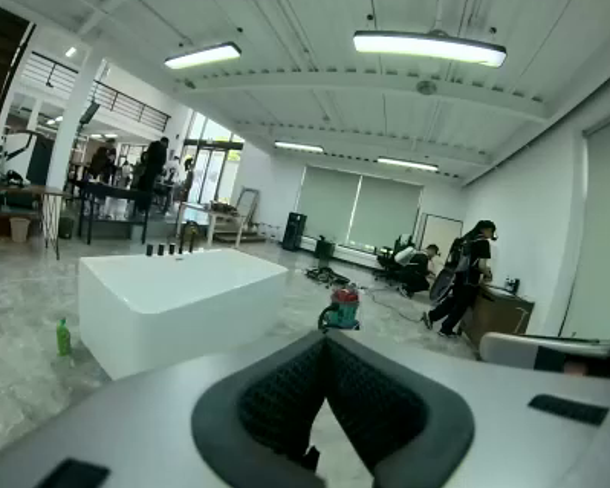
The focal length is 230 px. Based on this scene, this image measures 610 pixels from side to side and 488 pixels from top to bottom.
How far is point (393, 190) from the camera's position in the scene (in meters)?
5.02

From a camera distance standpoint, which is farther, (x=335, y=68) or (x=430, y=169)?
(x=430, y=169)

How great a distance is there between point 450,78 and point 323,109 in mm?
2174

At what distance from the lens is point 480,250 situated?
2.33 m

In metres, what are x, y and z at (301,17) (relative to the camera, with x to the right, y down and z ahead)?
(-0.076, -2.185, 1.660)

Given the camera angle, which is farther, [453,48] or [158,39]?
[158,39]

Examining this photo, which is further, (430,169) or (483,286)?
(430,169)

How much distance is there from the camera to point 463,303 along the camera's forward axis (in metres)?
2.55

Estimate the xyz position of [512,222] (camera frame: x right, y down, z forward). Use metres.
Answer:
(3.081, -0.248, 2.697)

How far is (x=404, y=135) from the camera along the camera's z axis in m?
3.82

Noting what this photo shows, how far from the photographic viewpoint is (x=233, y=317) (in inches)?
63.63

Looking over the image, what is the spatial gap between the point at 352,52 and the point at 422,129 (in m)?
2.04

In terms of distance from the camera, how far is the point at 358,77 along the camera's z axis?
2.35 meters

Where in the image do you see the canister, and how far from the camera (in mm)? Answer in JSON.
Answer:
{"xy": [338, 311], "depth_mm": 2407}

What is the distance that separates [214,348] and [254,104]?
4.15 metres

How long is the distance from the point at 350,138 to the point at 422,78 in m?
2.34

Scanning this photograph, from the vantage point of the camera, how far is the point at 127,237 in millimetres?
3575

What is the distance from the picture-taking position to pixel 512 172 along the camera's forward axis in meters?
2.84
